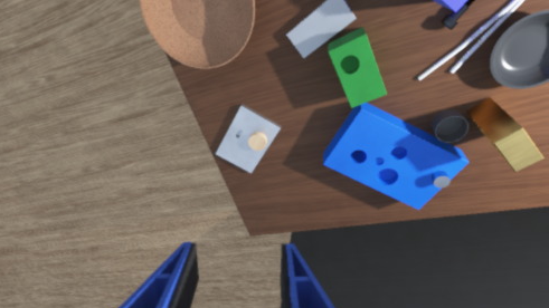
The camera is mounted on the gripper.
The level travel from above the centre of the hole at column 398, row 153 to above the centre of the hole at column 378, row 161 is 1.1 inches.
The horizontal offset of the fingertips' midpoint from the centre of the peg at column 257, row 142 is 5.8 inches.
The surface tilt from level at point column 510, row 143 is 1°.
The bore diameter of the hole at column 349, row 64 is 0.8 inches.
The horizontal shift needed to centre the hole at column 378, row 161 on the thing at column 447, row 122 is 3.7 inches.
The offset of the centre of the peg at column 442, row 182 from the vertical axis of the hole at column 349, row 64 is 7.8 inches.
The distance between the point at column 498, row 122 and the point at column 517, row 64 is 2.9 inches.
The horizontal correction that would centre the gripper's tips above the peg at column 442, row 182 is 9.7 inches.
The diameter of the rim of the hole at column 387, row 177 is 1.1 inches.
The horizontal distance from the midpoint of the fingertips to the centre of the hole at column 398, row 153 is 7.2 inches.
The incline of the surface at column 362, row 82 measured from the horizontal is 0°.
